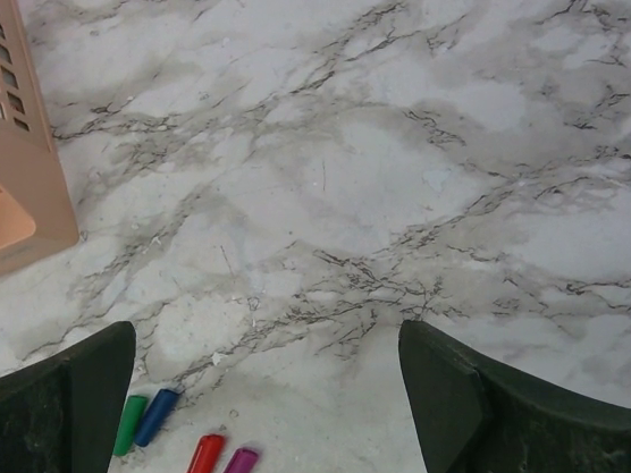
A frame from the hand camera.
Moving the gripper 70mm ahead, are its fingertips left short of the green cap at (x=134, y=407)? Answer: No
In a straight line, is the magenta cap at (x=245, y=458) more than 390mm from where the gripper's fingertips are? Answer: No
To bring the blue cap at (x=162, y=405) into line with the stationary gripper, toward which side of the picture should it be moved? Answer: Right
